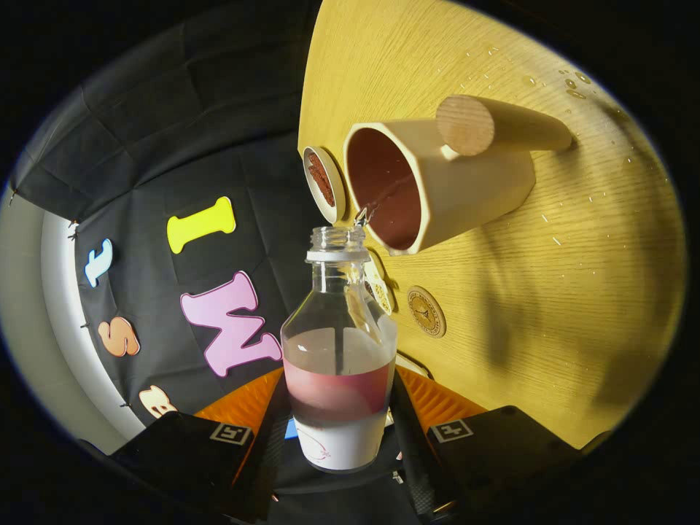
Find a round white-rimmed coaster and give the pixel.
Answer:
(324, 184)

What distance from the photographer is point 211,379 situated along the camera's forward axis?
65.9 cm

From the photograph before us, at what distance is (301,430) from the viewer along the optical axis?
105 mm

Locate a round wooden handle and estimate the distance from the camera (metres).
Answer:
(489, 126), 0.035 metres

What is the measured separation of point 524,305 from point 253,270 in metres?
0.757

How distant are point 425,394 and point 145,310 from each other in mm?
1040

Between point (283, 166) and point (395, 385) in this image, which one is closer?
point (395, 385)

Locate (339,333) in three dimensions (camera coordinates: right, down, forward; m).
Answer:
(-0.005, 0.035, 0.100)

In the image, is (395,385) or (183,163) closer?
(395,385)

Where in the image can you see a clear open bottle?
(337, 343)

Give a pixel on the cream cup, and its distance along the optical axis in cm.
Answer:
(453, 187), 6.5 cm

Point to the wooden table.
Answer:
(563, 306)

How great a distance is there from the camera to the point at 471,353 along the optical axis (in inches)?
10.31

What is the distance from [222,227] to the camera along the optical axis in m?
0.772

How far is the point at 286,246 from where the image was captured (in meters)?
0.782

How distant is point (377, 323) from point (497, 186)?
0.086 metres

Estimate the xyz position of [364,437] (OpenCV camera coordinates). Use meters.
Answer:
(0.009, 0.112, 0.099)

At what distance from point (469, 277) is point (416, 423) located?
18.4 centimetres

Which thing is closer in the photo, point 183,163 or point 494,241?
point 494,241

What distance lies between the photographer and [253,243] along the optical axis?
77.2cm

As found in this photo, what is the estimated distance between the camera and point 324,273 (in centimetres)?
10.8

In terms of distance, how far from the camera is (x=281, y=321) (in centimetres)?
73.0

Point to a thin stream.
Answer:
[374,206]
